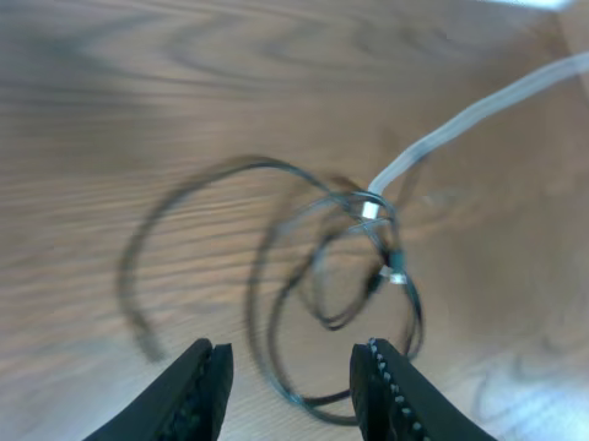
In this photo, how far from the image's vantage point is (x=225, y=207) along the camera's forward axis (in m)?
0.369

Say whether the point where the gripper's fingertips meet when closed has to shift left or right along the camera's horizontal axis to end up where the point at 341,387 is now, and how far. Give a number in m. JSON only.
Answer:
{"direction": "right", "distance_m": 0.047}

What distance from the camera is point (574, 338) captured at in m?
0.579

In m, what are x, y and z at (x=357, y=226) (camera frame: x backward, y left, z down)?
(-0.437, -0.069, 0.006)

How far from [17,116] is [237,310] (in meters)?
0.234

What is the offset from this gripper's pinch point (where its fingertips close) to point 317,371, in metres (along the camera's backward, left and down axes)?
(-0.280, -0.023, 0.109)

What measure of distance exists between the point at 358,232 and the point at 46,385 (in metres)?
0.310

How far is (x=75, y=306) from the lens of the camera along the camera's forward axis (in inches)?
11.59

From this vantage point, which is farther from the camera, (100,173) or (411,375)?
(100,173)

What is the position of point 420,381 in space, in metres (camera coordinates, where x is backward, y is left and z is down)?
(-0.072, -0.023, 0.029)

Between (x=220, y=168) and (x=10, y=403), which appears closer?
(x=10, y=403)

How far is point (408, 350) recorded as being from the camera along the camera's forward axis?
431 mm

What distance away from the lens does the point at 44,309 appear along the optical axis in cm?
28.5

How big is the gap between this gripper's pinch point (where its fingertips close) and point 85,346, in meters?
0.256

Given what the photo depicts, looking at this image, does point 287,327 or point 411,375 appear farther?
point 287,327

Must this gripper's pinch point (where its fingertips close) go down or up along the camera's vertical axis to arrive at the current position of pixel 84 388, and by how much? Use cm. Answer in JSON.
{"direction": "down", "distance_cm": 8.8}

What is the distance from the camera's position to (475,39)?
638mm

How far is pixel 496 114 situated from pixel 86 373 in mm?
633

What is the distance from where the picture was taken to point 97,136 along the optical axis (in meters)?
0.330

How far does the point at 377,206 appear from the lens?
0.457m

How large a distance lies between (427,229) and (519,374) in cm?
22.5

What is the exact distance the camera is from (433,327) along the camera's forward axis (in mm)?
455

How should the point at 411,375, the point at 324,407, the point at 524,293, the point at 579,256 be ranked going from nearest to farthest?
the point at 411,375, the point at 324,407, the point at 524,293, the point at 579,256

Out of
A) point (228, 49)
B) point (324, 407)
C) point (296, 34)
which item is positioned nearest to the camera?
point (324, 407)

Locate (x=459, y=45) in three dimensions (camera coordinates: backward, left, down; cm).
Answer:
(-61.3, -25.5, -27.0)

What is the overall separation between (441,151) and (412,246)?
151 mm

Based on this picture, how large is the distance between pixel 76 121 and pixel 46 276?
127 mm
